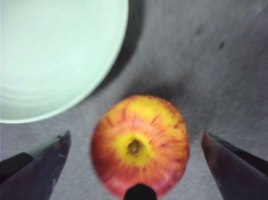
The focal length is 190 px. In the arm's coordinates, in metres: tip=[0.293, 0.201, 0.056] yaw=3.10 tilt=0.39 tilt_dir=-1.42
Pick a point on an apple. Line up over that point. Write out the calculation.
Apple: pixel (140, 144)
Going straight down, the gripper lands at: (137, 135)
Offset right in the image ≈ 0.004 m
Offset up in the image ≈ -0.003 m
Image right, in the arm's axes = (cos(yaw), sin(yaw)) = (cos(3.10), sin(3.10)) = (-0.999, 0.042)
Image up, in the arm's axes = (-sin(yaw), cos(yaw)) = (-0.042, -0.999)
Move = offset right × image right + offset up × image up = 0.004 × (-0.999, 0.042) + (-0.003) × (-0.042, -0.999) = (-0.004, 0.003) m
New position = tip + move = (0.293, 0.201) + (-0.004, 0.003) = (0.289, 0.204) m
Length of the move = √((-0.004)² + 0.003²) = 0.005 m
Lined up before moving (within 0.02 m)? 0.005 < 0.02, so yes
